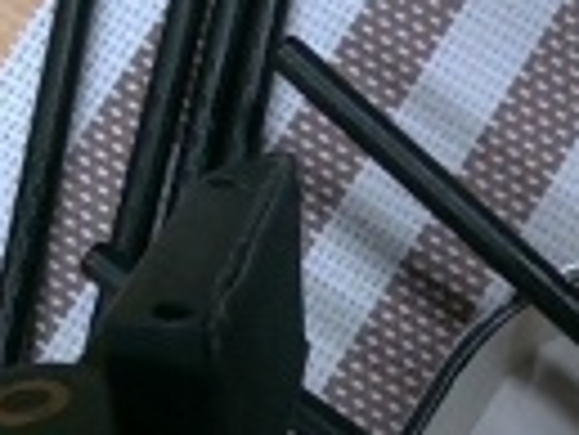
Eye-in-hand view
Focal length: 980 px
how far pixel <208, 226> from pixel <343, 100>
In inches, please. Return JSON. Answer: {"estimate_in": 1.9}
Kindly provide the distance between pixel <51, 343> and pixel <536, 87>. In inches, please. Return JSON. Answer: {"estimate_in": 2.9}
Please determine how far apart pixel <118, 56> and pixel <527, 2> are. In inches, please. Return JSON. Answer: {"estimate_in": 2.2}
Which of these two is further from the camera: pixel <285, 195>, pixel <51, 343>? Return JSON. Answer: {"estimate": "pixel <51, 343>"}
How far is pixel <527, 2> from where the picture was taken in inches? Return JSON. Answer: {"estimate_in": 5.1}
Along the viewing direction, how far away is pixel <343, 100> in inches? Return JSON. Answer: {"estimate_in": 5.1}
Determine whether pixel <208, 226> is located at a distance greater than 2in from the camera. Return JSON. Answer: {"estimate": true}
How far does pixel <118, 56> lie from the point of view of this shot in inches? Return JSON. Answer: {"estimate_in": 5.4}
